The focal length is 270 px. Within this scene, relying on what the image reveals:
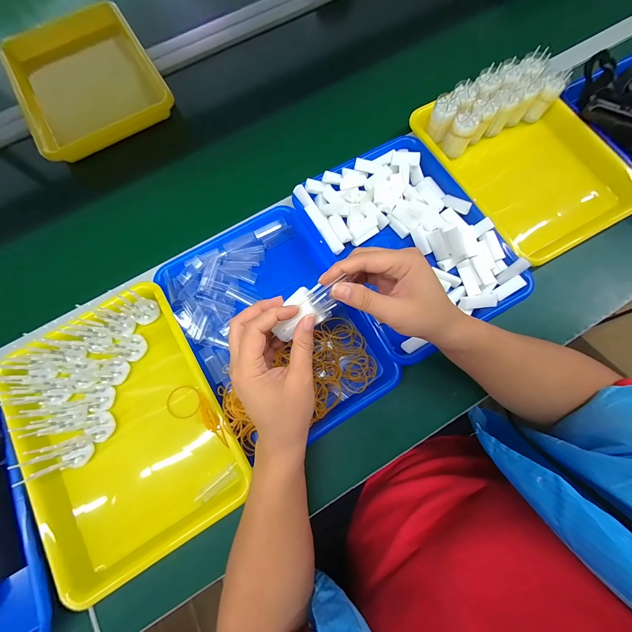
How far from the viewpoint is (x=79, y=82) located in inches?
19.95

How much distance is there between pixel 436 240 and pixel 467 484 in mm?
328

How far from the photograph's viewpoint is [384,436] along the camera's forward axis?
0.373 m

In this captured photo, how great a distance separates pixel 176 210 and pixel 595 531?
745mm

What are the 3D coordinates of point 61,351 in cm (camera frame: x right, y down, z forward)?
(-35.8, 5.0, 37.4)

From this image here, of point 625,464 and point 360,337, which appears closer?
point 625,464

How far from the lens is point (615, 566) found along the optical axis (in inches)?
6.78

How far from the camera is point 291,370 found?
0.267 m

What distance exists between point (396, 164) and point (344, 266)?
280mm

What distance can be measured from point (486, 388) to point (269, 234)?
1.258ft

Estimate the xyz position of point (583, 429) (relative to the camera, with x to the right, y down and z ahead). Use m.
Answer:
(0.287, 0.122, 0.285)

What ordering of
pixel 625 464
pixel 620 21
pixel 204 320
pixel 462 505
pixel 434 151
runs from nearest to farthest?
1. pixel 625 464
2. pixel 462 505
3. pixel 204 320
4. pixel 434 151
5. pixel 620 21

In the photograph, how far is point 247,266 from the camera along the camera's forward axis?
42.5 centimetres

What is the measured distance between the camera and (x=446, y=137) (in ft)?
1.455

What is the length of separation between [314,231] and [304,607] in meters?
0.462

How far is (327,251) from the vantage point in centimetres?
40.9

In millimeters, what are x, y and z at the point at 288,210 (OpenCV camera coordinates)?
(-44, -168, 423)

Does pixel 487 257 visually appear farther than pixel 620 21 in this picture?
No

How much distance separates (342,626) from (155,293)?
1.408 ft

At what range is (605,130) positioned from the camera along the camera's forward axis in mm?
445

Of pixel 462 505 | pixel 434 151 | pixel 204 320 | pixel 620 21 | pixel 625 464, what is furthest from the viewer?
pixel 620 21

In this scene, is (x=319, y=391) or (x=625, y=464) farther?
(x=319, y=391)

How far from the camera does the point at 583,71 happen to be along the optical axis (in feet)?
1.440
